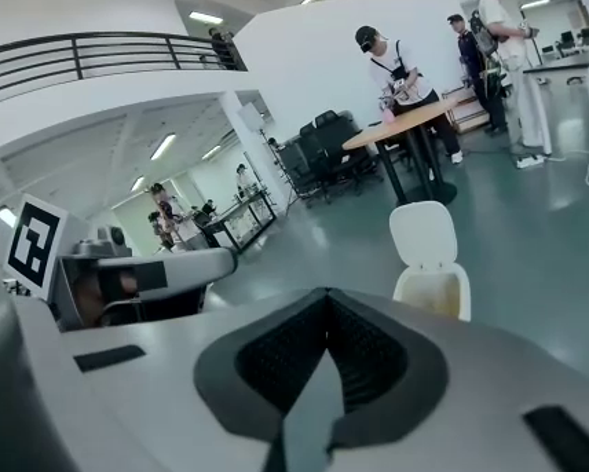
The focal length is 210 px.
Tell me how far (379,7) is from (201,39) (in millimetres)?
3212

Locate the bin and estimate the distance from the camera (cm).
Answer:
(428, 253), 57.1 cm

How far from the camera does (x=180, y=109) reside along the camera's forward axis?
3.188 meters

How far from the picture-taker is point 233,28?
426.9 centimetres

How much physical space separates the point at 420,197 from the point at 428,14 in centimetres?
285.2

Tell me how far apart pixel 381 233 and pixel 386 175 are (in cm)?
131.2

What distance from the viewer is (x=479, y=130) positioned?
192.7 centimetres

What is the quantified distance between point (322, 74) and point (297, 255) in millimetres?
2908

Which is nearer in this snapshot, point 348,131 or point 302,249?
point 302,249

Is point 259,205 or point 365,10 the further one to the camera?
point 259,205

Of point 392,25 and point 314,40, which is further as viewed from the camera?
point 314,40

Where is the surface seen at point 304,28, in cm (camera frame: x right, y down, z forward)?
(3.8, -339.7, 240.3)

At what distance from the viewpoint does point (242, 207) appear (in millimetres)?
3043

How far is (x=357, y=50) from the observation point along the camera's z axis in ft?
7.448

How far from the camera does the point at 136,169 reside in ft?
15.738

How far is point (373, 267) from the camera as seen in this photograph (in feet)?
4.368

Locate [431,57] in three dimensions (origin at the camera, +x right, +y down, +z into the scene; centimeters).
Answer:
(190.6, -249.3, 185.5)

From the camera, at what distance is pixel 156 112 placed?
9.189ft
